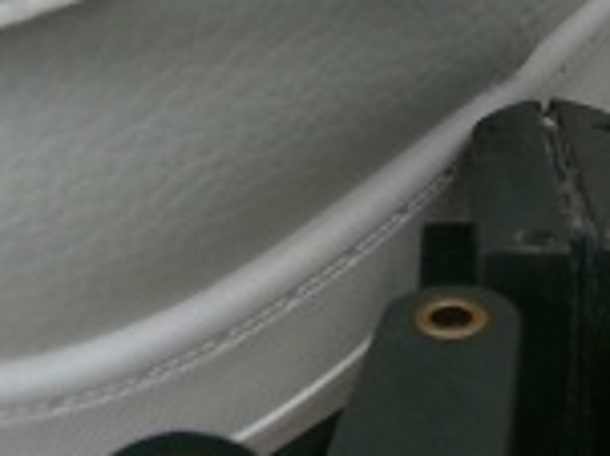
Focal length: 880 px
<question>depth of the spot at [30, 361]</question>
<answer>~130 millimetres</answer>
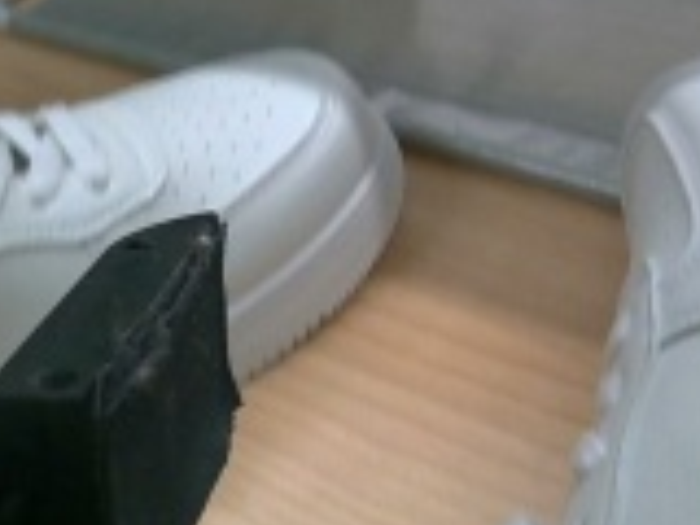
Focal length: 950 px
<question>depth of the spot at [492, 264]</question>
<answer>~305 millimetres</answer>
